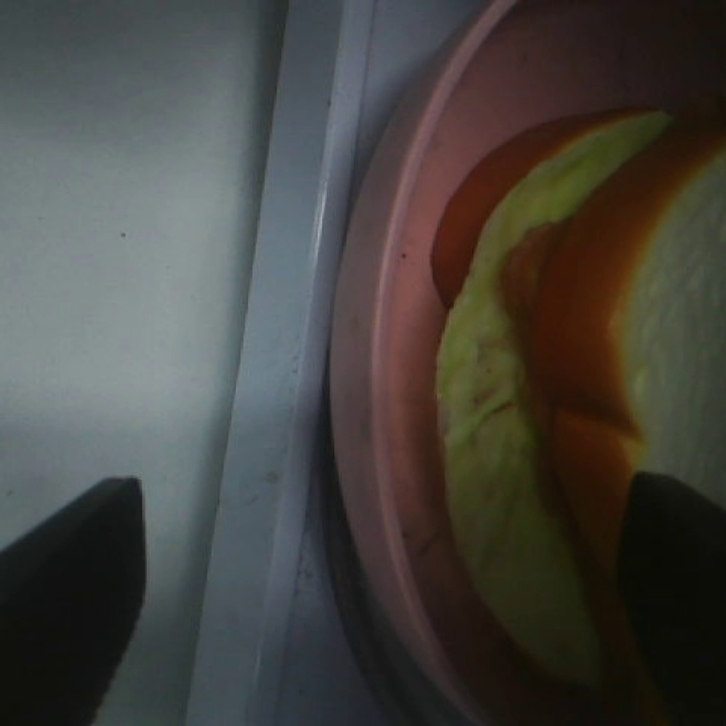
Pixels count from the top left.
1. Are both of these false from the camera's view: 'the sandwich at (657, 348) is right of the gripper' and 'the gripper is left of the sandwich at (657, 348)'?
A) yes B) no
B
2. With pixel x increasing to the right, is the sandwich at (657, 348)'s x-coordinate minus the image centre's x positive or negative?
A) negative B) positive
B
